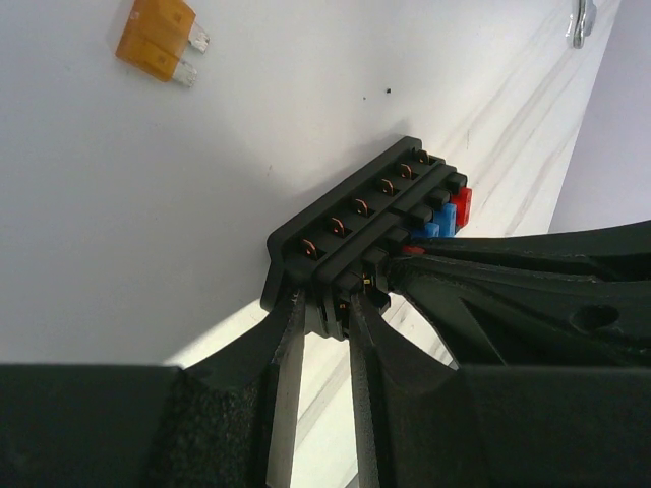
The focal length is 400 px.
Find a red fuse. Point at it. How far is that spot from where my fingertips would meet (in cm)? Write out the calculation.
Where the fingertips would meet: pixel (309, 293), depth ~ 15.0 cm
Red fuse: pixel (462, 200), depth ~ 18.0 cm
Ahead = object depth - fingertip depth = 18.0 - 15.0 = 3.0 cm
Right of the fingertips ~ 6.8 cm
Down from the fingertips ~ -3.8 cm
Total distance = sqrt(ahead**2 + right**2 + down**2) = sqrt(3.0**2 + 6.8**2 + (-3.8)**2) = 8.3 cm
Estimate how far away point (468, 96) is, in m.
0.227
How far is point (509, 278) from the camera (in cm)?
11.6
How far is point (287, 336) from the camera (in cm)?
10.8
